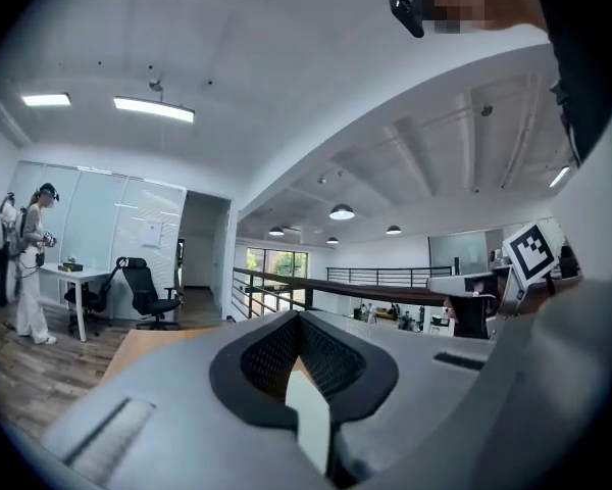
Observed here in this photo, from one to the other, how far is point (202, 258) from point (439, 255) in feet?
31.03

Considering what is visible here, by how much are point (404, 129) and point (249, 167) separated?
3440 millimetres

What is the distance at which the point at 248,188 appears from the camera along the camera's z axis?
2.88 meters

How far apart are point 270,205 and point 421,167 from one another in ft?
17.63

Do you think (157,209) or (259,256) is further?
(259,256)

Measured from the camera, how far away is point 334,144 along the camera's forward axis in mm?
1191

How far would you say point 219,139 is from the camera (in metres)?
2.52

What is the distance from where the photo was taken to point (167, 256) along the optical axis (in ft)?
6.65

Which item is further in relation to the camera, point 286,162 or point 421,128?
point 421,128

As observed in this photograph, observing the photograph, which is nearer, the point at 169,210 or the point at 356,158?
the point at 169,210

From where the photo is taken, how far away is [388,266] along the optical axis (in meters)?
6.45

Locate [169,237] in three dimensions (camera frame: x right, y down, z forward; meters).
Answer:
(-2.306, -0.103, 2.067)

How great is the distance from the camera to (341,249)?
8164 mm

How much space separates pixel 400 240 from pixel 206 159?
735.1 cm

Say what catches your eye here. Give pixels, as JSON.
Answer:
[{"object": "laptop", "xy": [308, 428]}]

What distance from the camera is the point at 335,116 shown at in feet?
3.62

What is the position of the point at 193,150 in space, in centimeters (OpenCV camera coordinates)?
(-225.6, -188.4, 231.5)

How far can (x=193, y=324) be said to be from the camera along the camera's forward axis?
2123 millimetres
